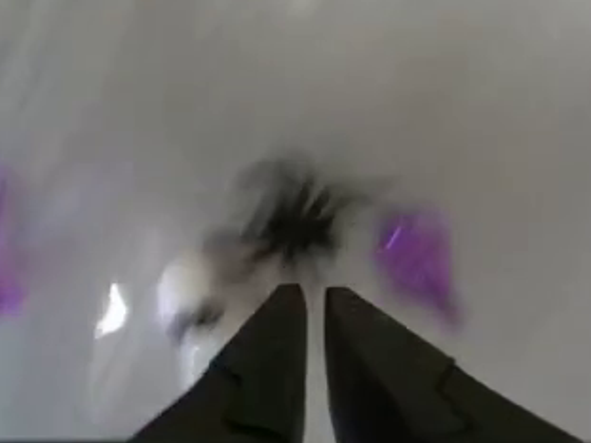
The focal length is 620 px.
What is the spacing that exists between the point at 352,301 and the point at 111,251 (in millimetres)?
46

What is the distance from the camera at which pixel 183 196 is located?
110mm

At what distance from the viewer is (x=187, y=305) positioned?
0.12 m

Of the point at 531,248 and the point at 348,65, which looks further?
the point at 531,248

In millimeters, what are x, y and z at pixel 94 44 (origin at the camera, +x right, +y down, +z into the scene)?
(-32, -28, 95)

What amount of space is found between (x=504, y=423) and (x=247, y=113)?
65 mm

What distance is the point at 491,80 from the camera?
0.11 metres

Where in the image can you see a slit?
(310, 308)

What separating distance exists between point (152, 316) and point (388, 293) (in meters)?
0.05

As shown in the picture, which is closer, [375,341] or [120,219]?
[375,341]

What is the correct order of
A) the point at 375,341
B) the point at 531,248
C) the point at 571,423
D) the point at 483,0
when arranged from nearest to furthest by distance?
the point at 375,341 < the point at 483,0 < the point at 531,248 < the point at 571,423

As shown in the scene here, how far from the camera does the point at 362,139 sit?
113 millimetres

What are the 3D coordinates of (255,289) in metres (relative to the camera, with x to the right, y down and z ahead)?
(-0.008, 0.014, 0.123)

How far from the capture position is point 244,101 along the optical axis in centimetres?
10.5

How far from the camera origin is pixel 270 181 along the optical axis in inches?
4.44

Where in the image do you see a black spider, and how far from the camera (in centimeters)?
[293,213], 11.7 centimeters

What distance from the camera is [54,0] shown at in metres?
0.09

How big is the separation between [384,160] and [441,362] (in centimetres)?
4.7

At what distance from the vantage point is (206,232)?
115mm
